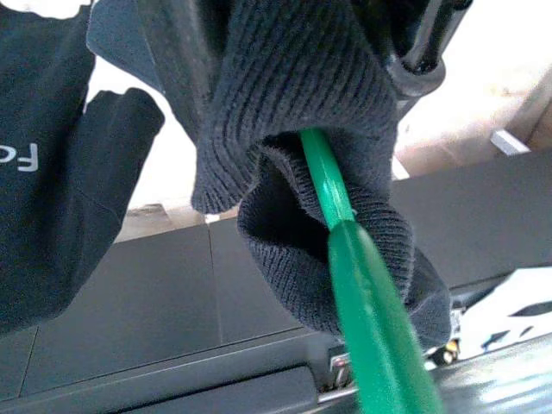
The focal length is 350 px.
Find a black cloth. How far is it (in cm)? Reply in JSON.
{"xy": [299, 68], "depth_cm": 5.5}
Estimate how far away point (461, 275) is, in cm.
69.4
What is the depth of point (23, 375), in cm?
67.1
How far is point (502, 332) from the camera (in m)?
0.727
